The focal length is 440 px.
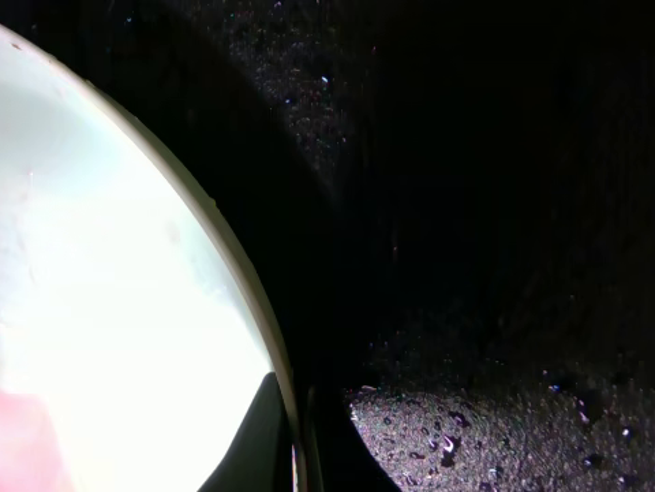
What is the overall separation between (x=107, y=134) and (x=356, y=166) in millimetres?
52

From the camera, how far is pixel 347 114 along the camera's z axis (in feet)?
0.27

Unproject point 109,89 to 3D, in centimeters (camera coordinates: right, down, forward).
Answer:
(-4.6, -3.3, 8.9)

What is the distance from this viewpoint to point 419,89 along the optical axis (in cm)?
7.8

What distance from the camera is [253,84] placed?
84mm

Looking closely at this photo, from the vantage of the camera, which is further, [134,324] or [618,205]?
[134,324]

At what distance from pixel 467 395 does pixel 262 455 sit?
5.0 cm

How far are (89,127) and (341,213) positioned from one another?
56 mm

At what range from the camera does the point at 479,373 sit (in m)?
0.09

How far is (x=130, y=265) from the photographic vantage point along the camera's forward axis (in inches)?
3.80

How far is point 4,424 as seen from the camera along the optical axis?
12.0 centimetres

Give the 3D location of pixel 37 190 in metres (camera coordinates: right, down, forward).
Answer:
(-0.067, -0.013, 0.095)

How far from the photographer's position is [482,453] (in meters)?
0.10

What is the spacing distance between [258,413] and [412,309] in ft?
0.12

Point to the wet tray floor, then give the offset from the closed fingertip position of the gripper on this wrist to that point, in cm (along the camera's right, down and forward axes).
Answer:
[505,200], offset (4.1, -4.3, -1.3)

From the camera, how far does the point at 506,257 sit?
0.277 feet
